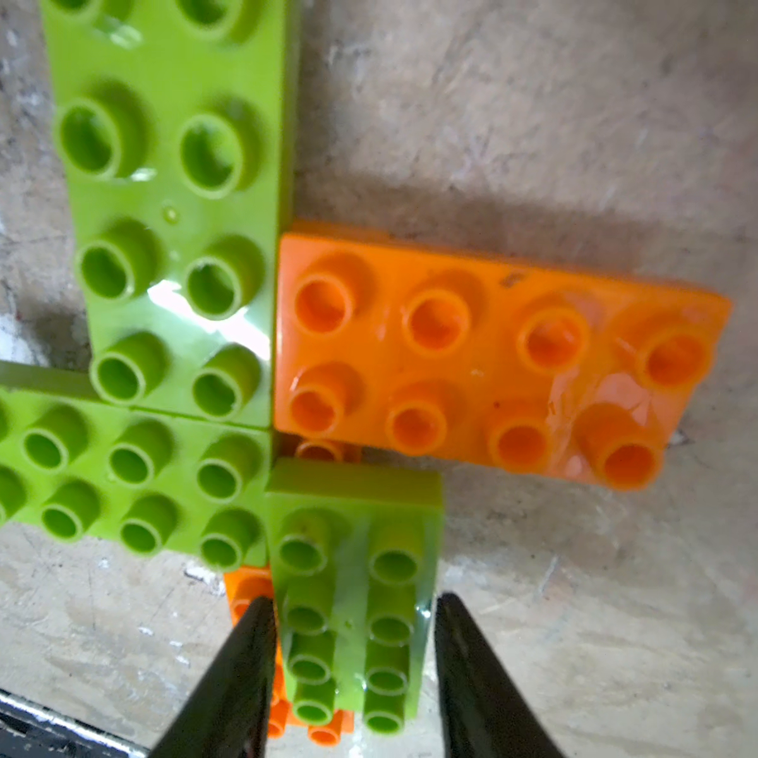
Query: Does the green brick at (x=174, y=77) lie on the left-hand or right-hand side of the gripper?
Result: left
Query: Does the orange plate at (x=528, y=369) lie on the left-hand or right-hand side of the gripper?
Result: right
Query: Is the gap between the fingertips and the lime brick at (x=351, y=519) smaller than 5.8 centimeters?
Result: yes
